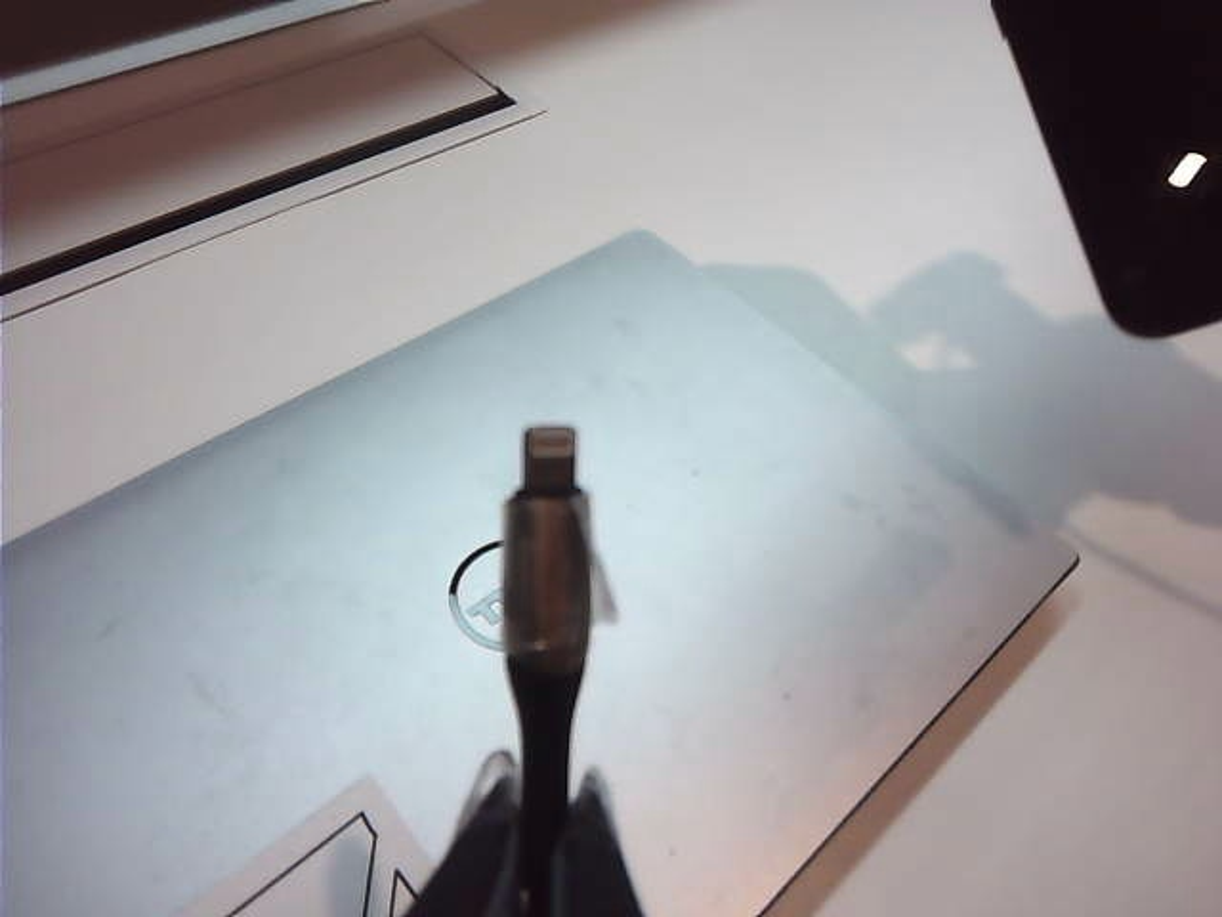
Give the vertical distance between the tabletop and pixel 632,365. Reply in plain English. Its height is 0.8 inches.
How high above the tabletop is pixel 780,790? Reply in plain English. It's 0.7 inches up.
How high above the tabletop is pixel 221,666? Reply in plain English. Its height is 0.8 inches.
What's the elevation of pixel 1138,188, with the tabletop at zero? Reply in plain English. It's 5.5 inches up.
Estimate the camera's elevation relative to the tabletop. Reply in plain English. The camera is at 10.4 inches.
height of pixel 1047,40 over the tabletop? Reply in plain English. Its height is 6.3 inches.
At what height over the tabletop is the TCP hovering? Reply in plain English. The tips are 6.5 inches up.
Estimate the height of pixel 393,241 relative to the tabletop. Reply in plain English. Its height is 0.0 inches.
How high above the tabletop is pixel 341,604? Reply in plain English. It's 0.8 inches up.
